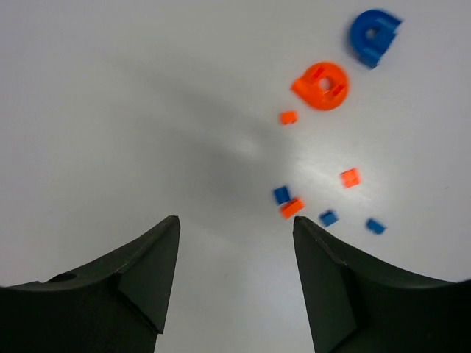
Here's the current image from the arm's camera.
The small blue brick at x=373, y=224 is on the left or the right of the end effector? For the small blue brick at x=373, y=224, it's right.
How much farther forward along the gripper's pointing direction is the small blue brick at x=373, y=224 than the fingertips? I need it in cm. That'd be 8 cm.
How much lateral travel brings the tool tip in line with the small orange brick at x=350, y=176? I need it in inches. 5 in right, roughly.
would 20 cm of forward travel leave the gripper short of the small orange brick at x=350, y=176 no
